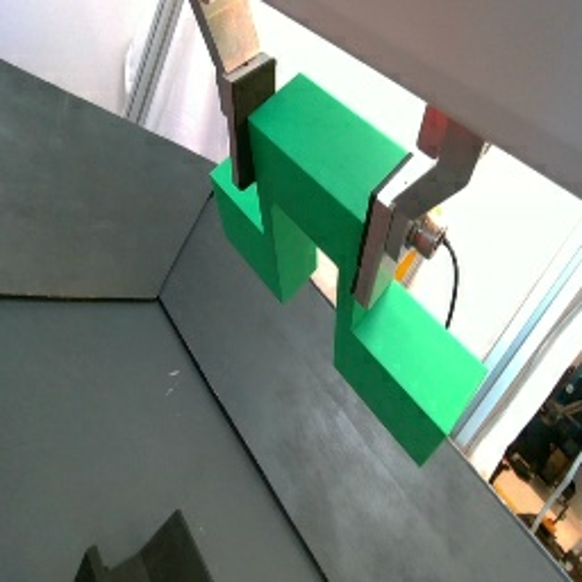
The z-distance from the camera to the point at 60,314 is 43.5cm.
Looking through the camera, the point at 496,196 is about 52.3cm away.
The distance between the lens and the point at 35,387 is 35.4cm.
